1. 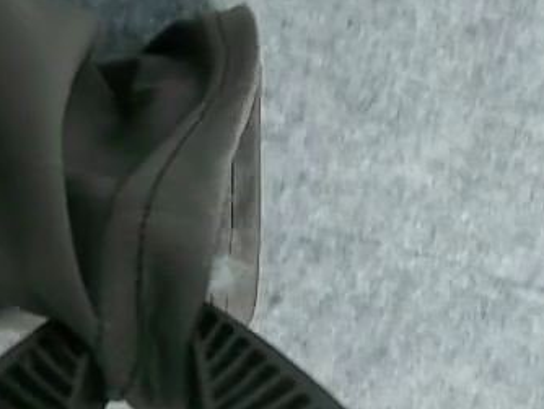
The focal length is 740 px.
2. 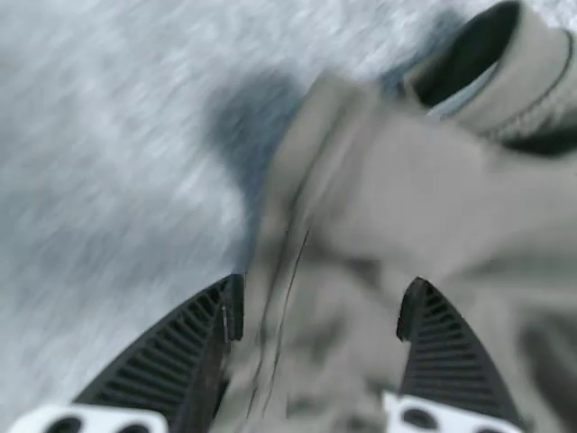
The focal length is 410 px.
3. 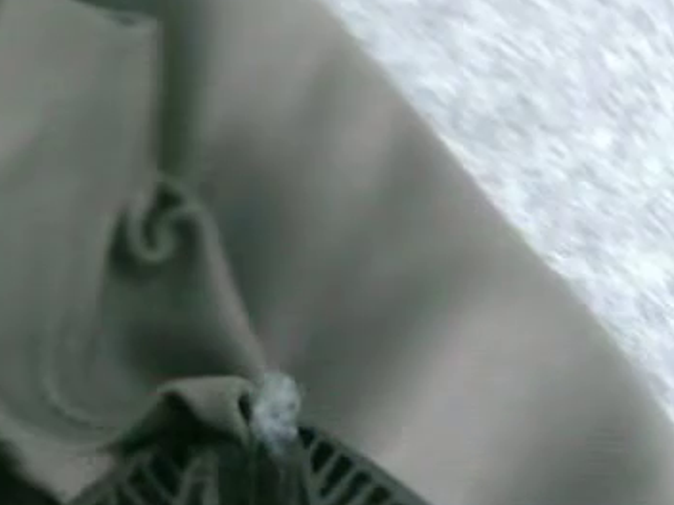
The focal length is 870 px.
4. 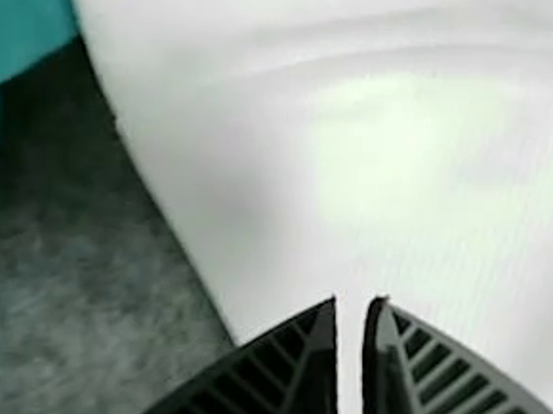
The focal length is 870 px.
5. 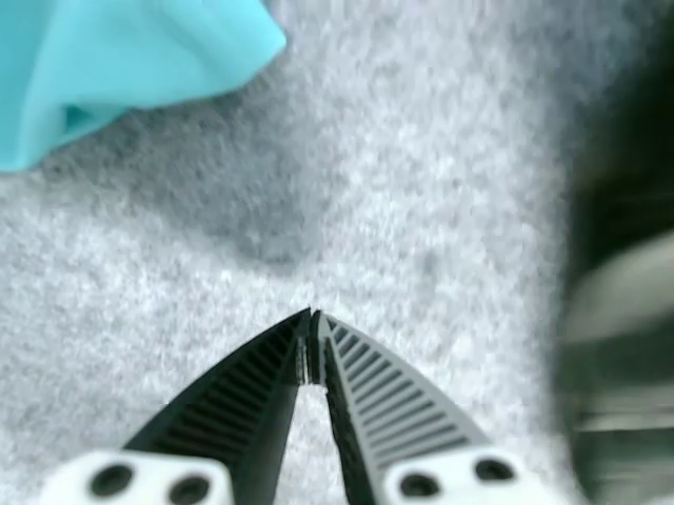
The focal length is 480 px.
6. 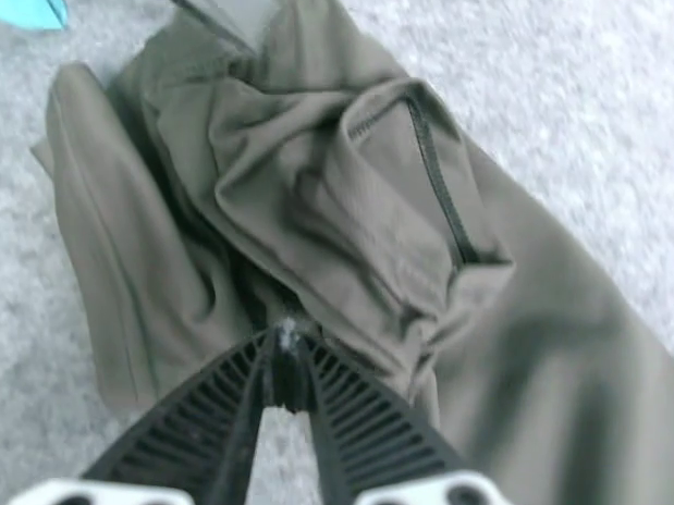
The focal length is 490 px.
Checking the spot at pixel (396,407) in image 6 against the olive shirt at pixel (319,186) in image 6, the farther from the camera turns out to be the olive shirt at pixel (319,186) in image 6.
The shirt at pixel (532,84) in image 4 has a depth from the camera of 16 cm.
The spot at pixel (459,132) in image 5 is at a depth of 12 cm.
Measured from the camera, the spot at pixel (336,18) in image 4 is 16 cm away.
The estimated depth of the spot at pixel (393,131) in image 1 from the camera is 30 cm.
